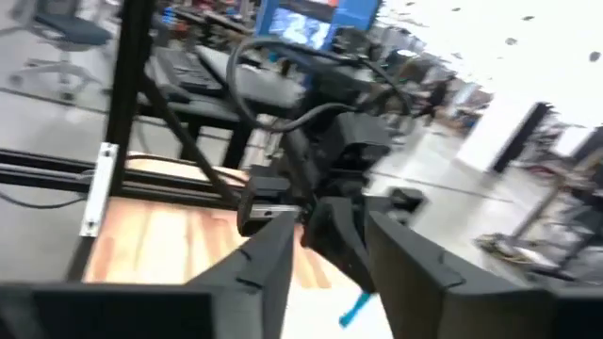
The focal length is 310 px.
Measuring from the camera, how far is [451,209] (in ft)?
12.349

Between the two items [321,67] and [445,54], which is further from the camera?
[445,54]

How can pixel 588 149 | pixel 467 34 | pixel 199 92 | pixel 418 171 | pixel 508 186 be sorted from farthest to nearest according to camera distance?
pixel 508 186 > pixel 467 34 > pixel 418 171 > pixel 588 149 > pixel 199 92

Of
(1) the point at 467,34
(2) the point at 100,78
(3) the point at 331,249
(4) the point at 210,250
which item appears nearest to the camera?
(3) the point at 331,249

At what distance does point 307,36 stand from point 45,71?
2.803 m

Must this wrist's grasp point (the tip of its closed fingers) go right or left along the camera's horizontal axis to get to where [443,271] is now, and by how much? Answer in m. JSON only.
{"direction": "right", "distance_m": 0.019}

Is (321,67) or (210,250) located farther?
(210,250)

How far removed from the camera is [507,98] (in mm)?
4839

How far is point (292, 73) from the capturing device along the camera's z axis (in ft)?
5.072

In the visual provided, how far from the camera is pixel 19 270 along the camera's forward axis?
1149 mm

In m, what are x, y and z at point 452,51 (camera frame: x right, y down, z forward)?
(2.456, -1.938, 4.949)

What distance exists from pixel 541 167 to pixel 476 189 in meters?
1.241

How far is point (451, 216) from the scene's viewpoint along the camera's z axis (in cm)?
357.6

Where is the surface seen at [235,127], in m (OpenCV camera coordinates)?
(-0.221, -0.143, 1.022)

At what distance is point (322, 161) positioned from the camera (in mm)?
285

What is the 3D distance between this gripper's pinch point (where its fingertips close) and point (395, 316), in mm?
37

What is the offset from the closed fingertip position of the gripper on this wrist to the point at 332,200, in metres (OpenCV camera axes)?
(0.015, 0.006, 0.151)

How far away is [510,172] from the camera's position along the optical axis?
207.81 inches

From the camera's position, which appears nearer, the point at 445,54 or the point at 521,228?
the point at 521,228

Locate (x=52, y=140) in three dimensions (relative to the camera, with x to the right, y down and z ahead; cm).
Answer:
(-166.1, -20.0, 202.9)

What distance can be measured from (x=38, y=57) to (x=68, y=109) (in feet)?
3.487

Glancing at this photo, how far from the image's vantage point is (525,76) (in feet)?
15.311

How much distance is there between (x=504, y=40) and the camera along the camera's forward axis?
4634mm

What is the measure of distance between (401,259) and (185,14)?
147.98 inches

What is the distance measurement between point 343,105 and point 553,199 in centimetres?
361.4

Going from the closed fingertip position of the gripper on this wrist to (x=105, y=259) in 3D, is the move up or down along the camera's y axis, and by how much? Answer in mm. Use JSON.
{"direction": "down", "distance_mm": 110}

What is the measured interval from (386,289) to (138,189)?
0.592m
